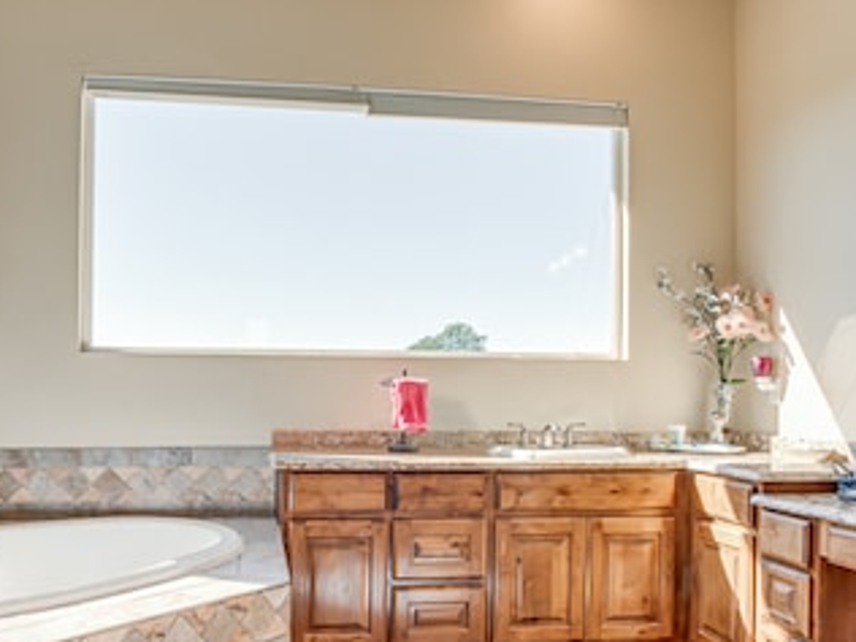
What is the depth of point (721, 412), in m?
3.572
